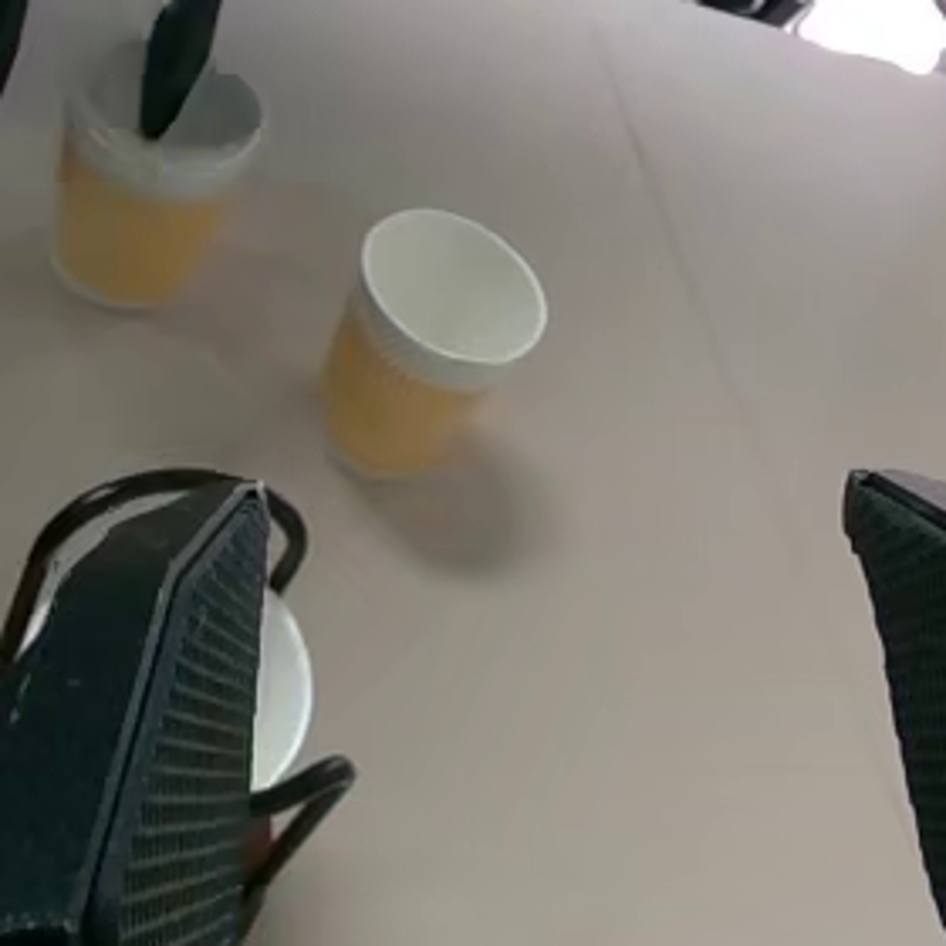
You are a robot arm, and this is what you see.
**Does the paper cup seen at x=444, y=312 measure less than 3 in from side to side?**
Yes.

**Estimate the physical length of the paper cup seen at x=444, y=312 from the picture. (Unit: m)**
0.100 m.

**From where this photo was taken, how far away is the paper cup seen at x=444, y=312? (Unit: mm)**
510 mm.

